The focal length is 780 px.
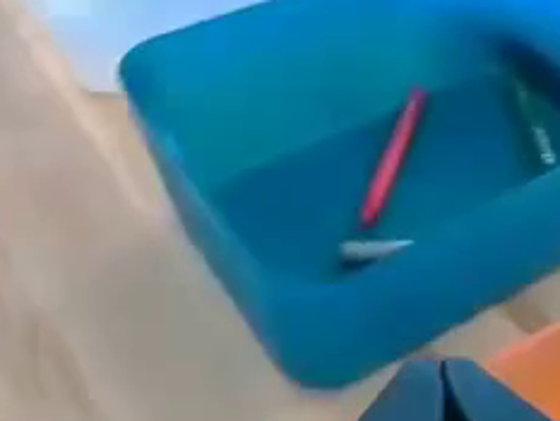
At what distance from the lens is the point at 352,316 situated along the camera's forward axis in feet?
0.707

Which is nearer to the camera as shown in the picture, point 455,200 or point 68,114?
point 455,200

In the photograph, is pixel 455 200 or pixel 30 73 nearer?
pixel 455 200

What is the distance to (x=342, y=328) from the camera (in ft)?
0.723

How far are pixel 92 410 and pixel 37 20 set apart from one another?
23.1 centimetres

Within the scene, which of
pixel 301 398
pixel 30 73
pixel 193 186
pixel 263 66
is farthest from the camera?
pixel 30 73

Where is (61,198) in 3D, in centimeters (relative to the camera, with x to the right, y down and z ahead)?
(-8.5, -0.4, 32.3)

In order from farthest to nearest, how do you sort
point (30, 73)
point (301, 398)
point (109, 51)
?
point (30, 73) → point (109, 51) → point (301, 398)

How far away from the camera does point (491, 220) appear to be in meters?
0.219

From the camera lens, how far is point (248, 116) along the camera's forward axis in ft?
1.030

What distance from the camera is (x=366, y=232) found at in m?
0.298

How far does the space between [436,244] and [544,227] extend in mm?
53

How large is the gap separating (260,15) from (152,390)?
13.8 centimetres

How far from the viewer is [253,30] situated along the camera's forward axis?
29.4 centimetres

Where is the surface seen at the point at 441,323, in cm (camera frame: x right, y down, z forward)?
(5.5, 3.8, 25.6)

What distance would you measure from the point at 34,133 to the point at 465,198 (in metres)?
0.186

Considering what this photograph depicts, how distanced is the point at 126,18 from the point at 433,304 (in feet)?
0.613

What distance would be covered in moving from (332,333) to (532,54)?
19.0cm

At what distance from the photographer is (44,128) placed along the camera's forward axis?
1.160 feet

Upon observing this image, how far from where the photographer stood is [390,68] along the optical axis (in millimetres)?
335

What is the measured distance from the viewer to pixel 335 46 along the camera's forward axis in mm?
316

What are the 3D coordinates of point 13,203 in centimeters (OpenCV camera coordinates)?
(-10.4, -0.2, 32.3)
